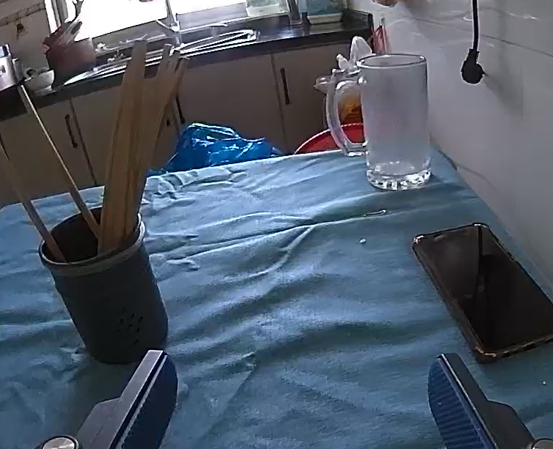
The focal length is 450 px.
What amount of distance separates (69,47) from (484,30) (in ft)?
5.534

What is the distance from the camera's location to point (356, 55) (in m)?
1.198

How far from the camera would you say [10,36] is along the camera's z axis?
179.5cm

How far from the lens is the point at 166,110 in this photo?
0.978ft

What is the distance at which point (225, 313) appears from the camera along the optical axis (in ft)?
1.212

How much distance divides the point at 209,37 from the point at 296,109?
0.613 m

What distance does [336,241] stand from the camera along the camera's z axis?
0.441 meters

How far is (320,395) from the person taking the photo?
11.11 inches

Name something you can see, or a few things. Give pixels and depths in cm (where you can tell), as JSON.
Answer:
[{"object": "glass mug", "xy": [394, 123]}, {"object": "holder", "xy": [108, 299], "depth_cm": 30.3}, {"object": "black phone", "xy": [490, 291], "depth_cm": 33.0}]

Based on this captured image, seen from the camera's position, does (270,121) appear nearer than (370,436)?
No

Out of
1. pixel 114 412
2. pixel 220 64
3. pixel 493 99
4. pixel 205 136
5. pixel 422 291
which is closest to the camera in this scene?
pixel 114 412

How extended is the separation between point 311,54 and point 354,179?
39.81 inches

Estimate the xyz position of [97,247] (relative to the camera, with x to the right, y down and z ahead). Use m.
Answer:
(-0.140, 0.017, 0.333)

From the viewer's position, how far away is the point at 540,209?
1.813 feet

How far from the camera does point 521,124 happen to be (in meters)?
0.567

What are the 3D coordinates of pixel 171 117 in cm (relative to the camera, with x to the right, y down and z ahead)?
(-36.7, -37.5, 152.0)

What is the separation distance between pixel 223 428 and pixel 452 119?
768mm

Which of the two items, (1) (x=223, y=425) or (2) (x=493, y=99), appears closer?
(1) (x=223, y=425)
